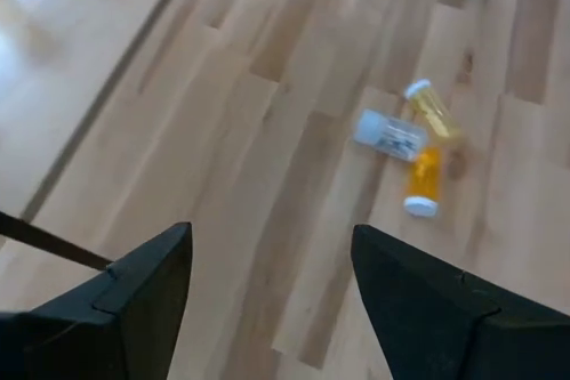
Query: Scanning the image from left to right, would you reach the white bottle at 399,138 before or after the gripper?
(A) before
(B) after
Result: (B)
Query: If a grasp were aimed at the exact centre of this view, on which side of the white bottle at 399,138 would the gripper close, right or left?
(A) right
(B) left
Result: (B)
